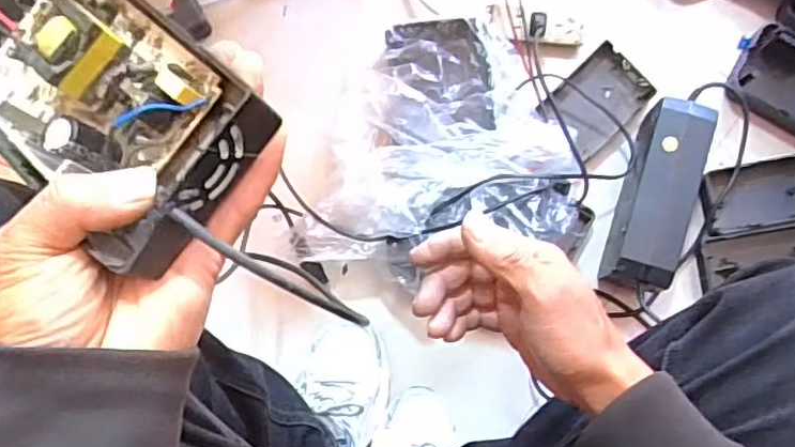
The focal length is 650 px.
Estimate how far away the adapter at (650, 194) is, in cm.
77.1
